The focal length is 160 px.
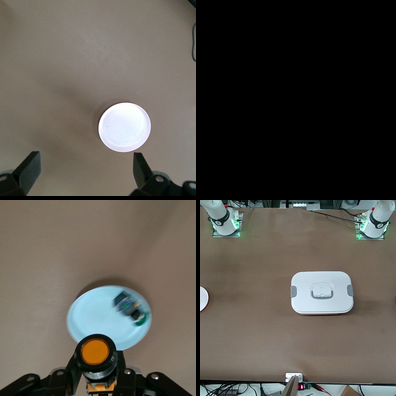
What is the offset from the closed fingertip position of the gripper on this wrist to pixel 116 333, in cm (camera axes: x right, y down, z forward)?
(4.5, 2.6, 23.3)

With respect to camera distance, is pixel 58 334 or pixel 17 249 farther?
pixel 58 334

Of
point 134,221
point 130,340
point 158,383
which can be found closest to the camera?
point 158,383

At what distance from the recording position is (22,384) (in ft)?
0.346

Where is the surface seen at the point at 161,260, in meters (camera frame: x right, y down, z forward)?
(0.126, -0.074, 0.307)

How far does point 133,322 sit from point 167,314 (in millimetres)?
83

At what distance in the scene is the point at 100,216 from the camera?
27.2 centimetres

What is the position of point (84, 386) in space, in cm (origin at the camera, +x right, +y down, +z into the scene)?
(-4.1, 28.4, 50.4)

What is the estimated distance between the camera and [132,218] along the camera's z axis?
0.894 ft

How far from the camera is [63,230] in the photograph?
0.285 m

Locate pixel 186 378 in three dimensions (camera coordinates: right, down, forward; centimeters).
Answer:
(28.7, 26.0, 48.7)

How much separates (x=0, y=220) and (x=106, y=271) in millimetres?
203

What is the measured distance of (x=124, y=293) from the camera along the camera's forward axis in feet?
1.088

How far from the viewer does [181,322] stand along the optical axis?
38.0 centimetres

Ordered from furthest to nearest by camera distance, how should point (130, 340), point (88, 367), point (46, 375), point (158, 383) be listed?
point (46, 375)
point (130, 340)
point (88, 367)
point (158, 383)

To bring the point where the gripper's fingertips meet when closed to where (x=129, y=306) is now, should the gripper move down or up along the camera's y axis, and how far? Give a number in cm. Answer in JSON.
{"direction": "up", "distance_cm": 4.7}

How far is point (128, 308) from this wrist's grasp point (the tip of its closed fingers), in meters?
0.177

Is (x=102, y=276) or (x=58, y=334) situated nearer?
(x=102, y=276)

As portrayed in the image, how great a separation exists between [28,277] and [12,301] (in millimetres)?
73

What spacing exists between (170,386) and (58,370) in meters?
0.079

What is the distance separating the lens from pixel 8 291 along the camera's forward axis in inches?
13.58

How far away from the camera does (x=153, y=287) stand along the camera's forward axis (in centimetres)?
33.6

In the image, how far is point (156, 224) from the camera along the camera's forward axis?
0.904 feet

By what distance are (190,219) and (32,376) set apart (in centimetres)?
32.7

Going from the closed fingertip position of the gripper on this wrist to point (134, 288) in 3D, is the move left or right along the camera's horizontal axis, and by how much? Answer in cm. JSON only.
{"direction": "right", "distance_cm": 7.8}

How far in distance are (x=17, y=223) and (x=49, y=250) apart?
65 mm

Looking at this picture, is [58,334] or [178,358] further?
[178,358]
